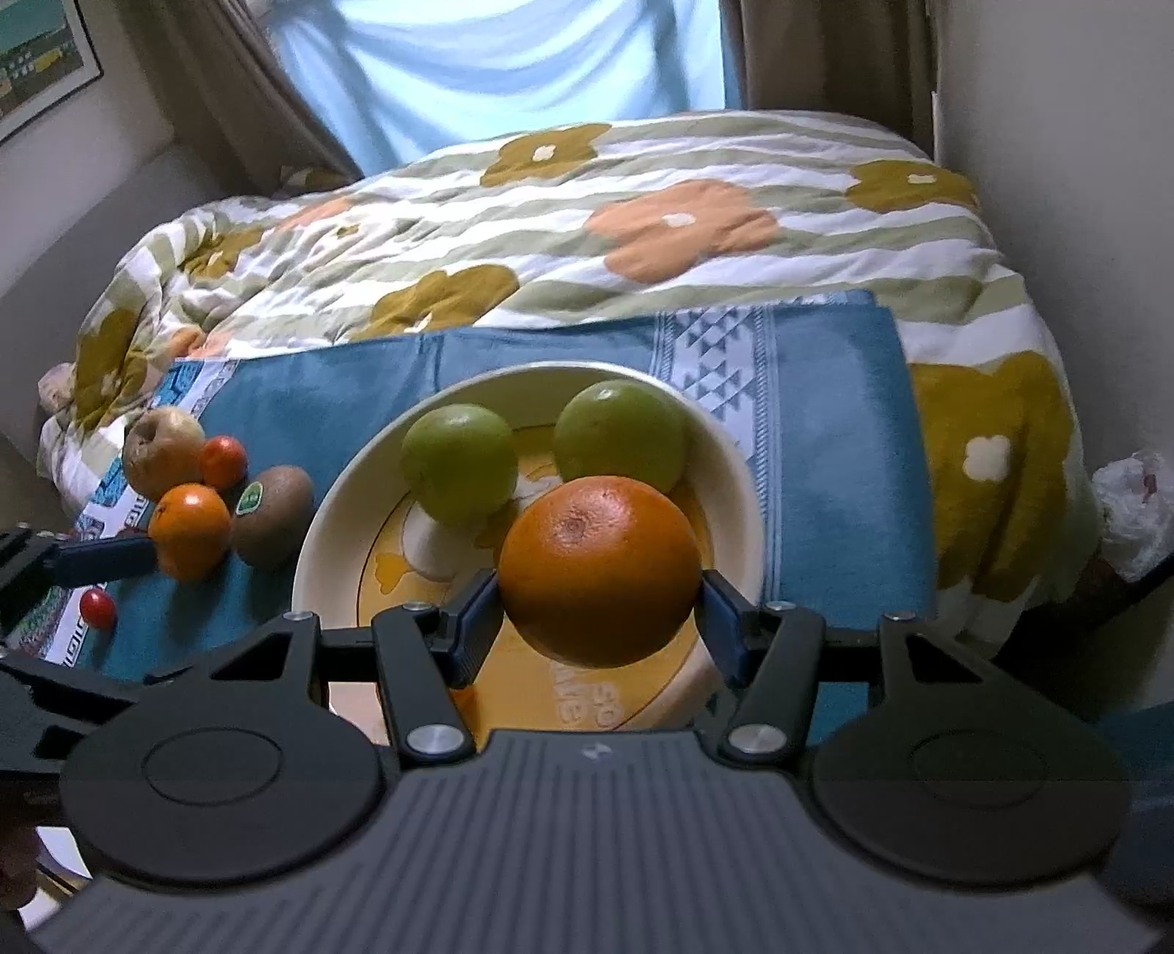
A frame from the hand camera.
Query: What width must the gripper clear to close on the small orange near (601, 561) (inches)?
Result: It measures about 2in.
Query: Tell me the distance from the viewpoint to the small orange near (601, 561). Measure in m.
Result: Around 0.12m.
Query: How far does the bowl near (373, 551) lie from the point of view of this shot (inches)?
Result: Maybe 10in.
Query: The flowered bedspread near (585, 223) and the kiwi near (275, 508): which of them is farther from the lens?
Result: The flowered bedspread.
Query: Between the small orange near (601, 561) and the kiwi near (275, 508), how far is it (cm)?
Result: Somewhere around 22cm.
